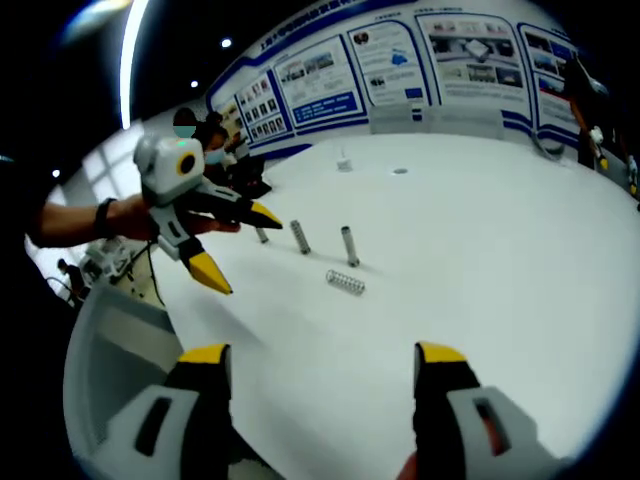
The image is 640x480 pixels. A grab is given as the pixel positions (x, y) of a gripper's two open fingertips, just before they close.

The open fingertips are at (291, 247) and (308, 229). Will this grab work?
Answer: Yes

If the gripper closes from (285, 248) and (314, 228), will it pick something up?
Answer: Yes

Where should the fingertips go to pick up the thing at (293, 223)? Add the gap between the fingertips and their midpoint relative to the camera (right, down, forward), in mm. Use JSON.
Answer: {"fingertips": [[283, 242], [318, 234]], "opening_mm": 59, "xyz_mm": [-35, -15, 320]}

